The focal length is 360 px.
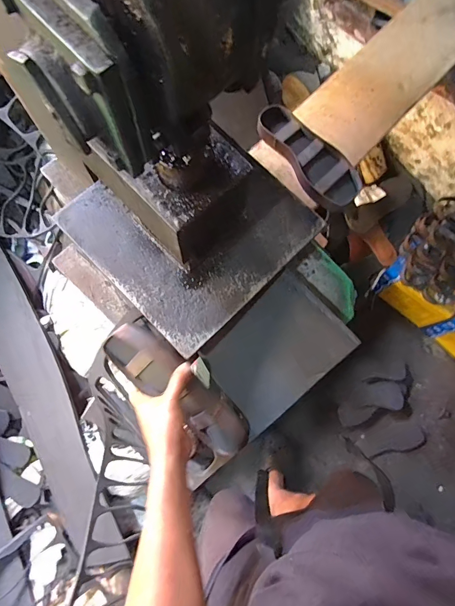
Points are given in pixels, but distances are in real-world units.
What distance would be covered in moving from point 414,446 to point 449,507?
0.21 metres

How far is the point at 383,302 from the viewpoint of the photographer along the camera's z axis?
4.512 feet

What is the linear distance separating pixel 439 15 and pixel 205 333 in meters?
0.87

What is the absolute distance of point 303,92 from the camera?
3.454 ft

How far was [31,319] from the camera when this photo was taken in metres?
1.11

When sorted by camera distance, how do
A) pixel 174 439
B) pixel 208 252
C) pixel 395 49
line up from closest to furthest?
pixel 174 439, pixel 208 252, pixel 395 49

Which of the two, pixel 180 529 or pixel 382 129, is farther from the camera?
pixel 382 129

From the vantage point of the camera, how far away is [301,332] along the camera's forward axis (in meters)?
0.57

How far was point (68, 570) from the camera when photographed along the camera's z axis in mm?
1116

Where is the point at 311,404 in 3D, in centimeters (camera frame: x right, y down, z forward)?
(30.8, 36.9, 132.1)

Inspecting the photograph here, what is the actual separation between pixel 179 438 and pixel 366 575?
257 mm

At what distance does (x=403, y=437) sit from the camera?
1285mm

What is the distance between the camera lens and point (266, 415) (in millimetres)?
605

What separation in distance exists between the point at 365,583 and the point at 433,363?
4.206 feet

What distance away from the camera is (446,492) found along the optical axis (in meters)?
1.23

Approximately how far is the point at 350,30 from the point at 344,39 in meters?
0.04

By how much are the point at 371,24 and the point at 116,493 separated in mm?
1495

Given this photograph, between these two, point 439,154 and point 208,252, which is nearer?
point 208,252

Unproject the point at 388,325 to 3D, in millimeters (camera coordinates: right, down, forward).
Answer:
(609, 85, 1369)

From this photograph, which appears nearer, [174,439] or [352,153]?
[174,439]

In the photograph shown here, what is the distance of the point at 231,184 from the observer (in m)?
0.42

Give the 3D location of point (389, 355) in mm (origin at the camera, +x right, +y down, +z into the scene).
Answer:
(610, 196, 1360)

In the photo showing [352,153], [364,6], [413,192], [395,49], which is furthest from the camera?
[413,192]
